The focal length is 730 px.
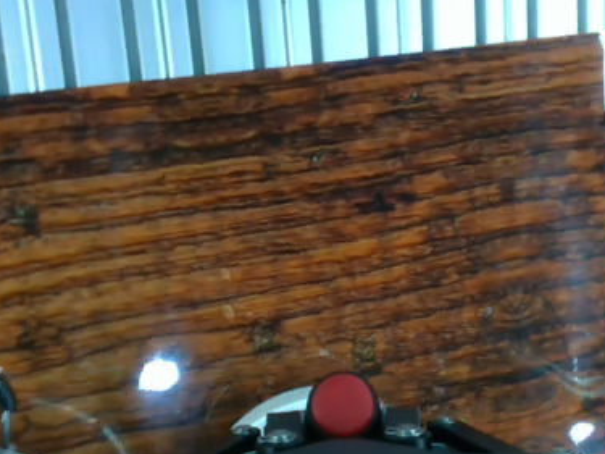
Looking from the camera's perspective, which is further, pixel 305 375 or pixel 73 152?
pixel 305 375

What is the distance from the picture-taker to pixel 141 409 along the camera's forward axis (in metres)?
0.50

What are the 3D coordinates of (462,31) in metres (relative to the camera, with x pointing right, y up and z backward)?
(0.111, 0.136, -0.502)

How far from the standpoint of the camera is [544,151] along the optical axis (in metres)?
0.53

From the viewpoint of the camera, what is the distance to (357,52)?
491mm

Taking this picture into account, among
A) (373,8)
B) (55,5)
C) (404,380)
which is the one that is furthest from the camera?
(404,380)

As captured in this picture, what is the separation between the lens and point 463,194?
1.702 ft

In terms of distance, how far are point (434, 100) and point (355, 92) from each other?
0.188ft

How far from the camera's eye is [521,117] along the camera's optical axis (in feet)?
1.70

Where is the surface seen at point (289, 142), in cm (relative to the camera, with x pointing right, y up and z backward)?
(-0.9, 5.6, -49.1)

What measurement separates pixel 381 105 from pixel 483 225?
0.12 meters

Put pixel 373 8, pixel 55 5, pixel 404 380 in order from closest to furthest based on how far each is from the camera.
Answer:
pixel 55 5 → pixel 373 8 → pixel 404 380

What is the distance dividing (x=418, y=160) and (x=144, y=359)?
23.1 centimetres

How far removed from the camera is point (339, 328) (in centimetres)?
51.7

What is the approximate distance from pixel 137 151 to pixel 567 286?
32.8 centimetres

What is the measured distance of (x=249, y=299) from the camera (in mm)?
502

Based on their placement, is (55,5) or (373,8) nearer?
(55,5)

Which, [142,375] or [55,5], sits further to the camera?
[142,375]

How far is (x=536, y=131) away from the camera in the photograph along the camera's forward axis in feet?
1.71

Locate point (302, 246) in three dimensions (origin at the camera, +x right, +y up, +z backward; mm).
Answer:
(0, -13, -503)

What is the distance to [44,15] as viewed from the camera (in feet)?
1.49

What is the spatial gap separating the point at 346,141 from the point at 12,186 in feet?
0.70

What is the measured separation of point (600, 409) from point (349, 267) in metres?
0.24
